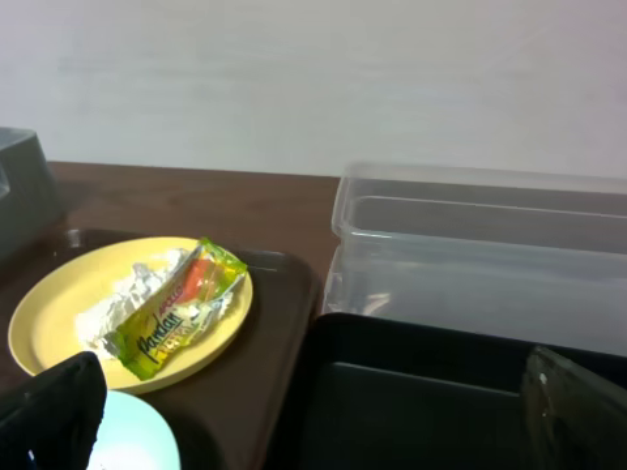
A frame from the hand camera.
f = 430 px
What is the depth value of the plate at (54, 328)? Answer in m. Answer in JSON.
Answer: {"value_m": 0.330}
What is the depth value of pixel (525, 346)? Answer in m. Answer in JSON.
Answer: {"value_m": 0.279}
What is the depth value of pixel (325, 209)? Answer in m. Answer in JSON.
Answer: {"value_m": 0.530}
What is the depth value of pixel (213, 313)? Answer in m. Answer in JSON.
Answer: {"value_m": 0.333}
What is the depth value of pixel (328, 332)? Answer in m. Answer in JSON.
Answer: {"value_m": 0.306}
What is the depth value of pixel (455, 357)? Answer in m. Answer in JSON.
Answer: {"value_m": 0.296}
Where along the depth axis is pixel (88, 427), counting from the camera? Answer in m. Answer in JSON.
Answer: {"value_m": 0.090}
